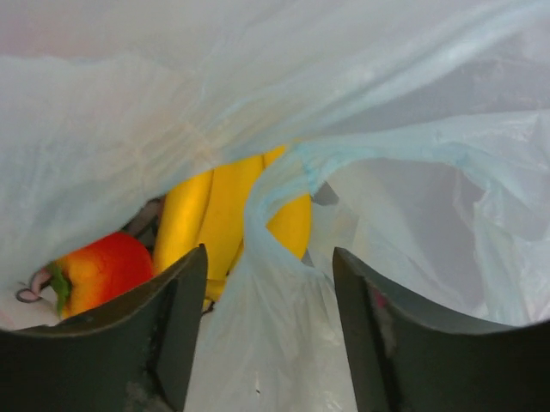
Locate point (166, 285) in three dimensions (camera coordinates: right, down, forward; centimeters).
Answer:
(-3.2, 2.3, 10.0)

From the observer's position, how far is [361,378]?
0.103m

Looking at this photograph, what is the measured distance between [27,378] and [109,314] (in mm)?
33

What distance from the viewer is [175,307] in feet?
0.326

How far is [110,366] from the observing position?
61 millimetres

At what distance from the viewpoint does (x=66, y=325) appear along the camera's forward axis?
0.070 meters

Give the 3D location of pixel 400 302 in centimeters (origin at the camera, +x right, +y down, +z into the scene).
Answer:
(3.3, 2.5, 8.6)

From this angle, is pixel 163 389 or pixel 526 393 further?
pixel 163 389

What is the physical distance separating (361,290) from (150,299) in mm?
60

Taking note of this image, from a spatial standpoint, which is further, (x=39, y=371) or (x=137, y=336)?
(x=137, y=336)

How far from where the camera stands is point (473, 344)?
0.150ft

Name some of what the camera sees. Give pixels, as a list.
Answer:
- bag (284, 283)
- orange-red fruit (99, 270)

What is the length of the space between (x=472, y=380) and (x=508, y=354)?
0.43 inches

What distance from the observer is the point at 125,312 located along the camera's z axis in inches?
3.08

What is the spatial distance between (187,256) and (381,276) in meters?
0.072

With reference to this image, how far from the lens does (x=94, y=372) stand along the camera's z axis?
0.057 meters

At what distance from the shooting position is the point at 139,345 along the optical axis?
0.243 ft
